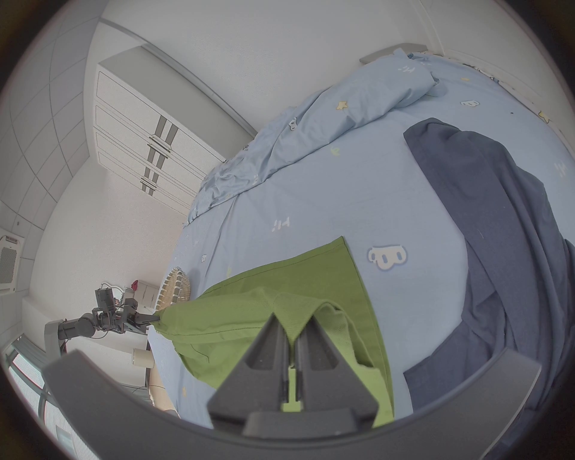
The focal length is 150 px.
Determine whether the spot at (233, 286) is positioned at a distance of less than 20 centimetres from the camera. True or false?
false
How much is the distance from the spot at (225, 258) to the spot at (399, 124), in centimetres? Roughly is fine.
about 58 centimetres
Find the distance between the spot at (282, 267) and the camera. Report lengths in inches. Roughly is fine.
about 11 inches
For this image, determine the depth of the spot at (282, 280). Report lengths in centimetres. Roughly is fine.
about 27 centimetres
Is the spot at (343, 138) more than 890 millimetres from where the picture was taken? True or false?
false
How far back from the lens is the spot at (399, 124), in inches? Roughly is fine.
about 10 inches
